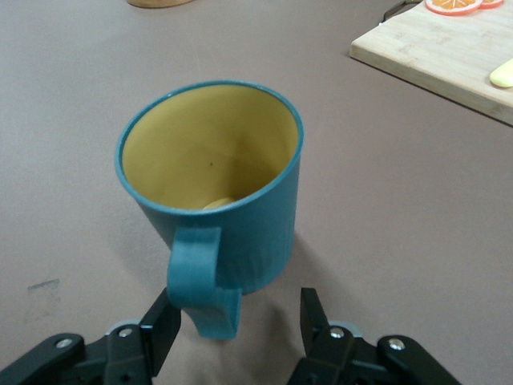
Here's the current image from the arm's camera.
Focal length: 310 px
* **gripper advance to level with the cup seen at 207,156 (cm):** 3.1
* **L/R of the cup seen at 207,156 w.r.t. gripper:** left
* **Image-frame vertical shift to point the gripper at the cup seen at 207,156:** up
